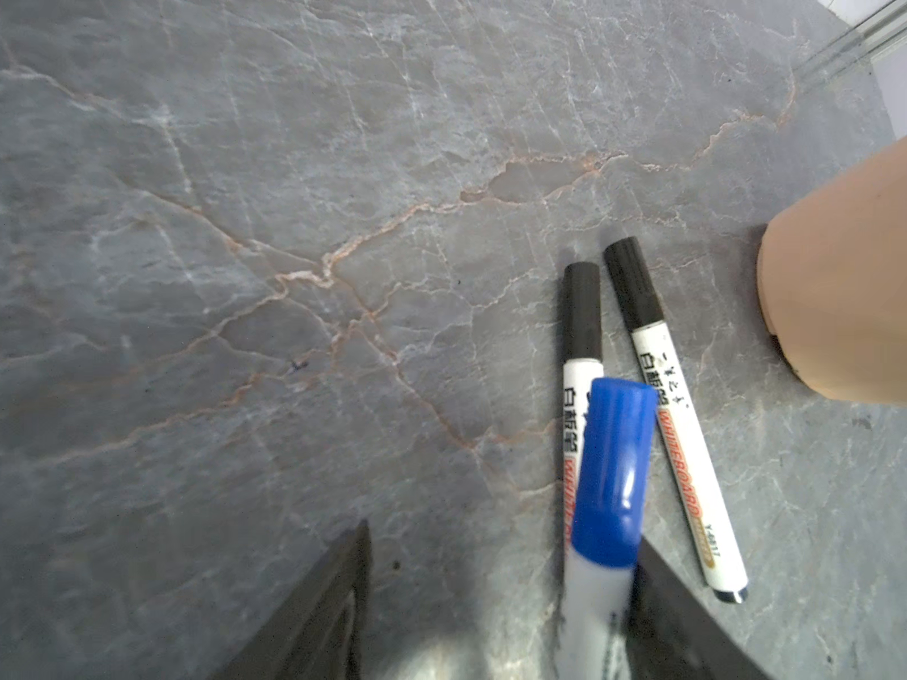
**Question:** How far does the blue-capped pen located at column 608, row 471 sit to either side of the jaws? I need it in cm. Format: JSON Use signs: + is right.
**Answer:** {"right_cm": 2.6}

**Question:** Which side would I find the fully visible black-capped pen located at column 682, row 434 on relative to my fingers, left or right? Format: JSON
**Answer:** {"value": "right"}

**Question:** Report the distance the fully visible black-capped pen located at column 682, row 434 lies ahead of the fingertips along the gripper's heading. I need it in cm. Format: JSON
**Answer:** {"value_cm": 5.4}

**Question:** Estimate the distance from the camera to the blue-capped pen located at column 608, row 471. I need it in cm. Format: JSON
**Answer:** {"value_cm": 7.6}

